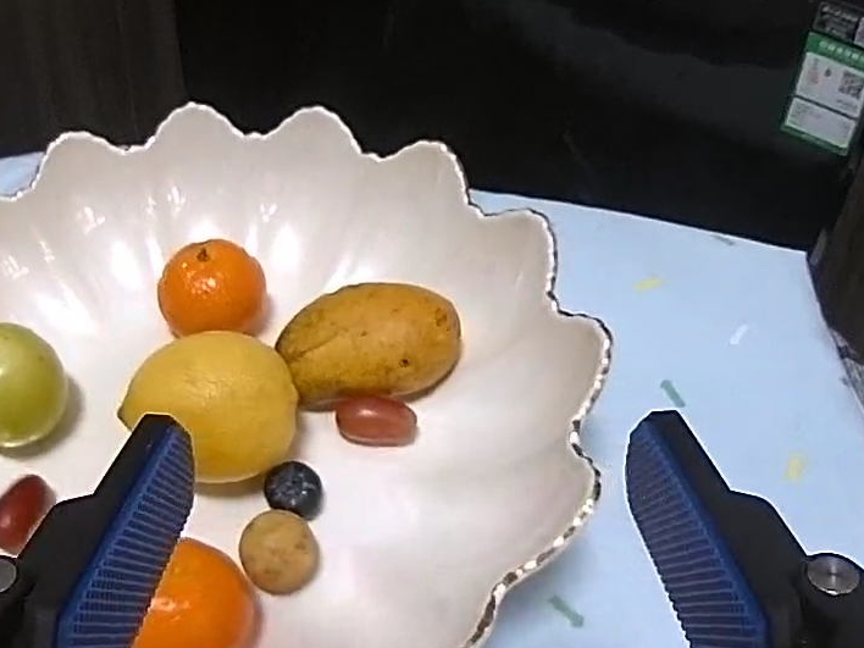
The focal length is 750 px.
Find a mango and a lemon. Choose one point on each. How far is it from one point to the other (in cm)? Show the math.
Mango: pixel (371, 342), depth: about 28.3 cm
Lemon: pixel (212, 402), depth: about 23.9 cm
Offset across the image: about 5.3 cm
Depth offset = 28.3 - 23.9 = 4.4 cm
Total distance = sqrt(offset across the image^2 + depth offset^2) = sqrt(5.3^2 + 4.4^2) = 6.9 cm
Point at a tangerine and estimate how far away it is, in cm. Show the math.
Pixel: (212, 286)
Edges: (156, 289), (265, 285)
Size in pixels = sqrt((265 - 156)^2 + (289 - 285)^2) = 109 px
Real size: about 4.7 cm
Distance = focal length * real size / size in pixels = 750 * 4.7 / 109 = 32.3 cm
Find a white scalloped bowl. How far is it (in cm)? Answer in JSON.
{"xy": [520, 262], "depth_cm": 29.4}
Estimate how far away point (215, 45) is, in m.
0.677
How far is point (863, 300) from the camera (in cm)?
42.7
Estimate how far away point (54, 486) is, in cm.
25.5
